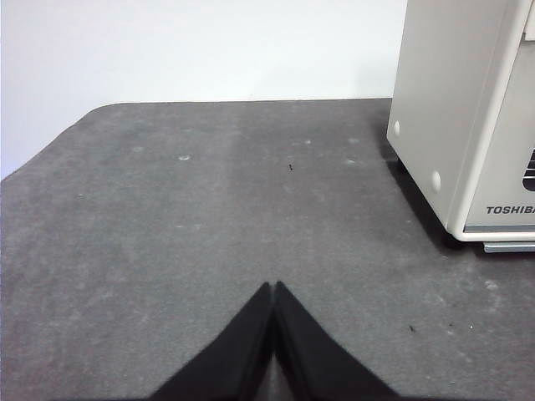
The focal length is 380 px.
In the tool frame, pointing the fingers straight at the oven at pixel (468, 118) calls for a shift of 14 centimeters to the right and 3 centimeters up.
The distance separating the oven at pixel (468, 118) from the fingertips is 22 centimeters.
